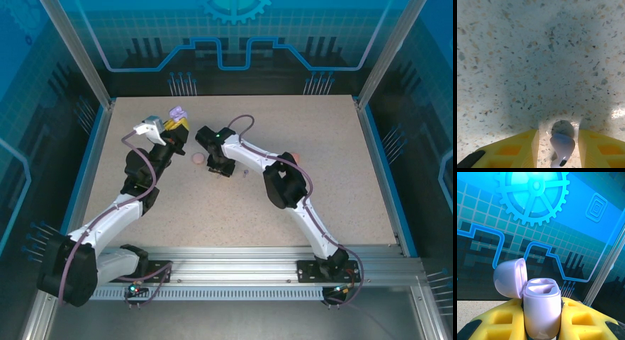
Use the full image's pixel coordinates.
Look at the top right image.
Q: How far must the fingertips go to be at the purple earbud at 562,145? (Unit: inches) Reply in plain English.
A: I estimate 0.4 inches.
